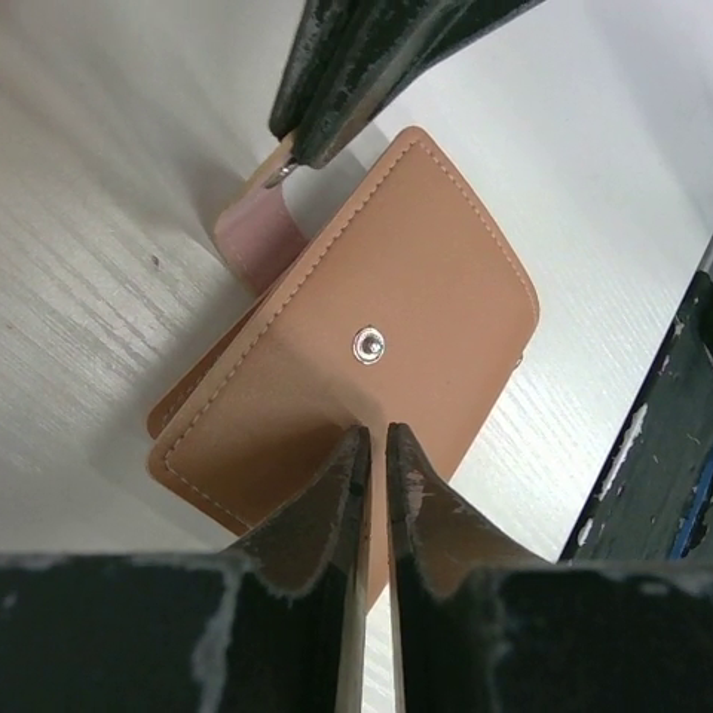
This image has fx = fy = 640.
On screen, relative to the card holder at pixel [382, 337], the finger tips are lower.
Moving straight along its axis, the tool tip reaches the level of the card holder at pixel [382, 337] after 22 mm.
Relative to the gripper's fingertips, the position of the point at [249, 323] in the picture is higher.
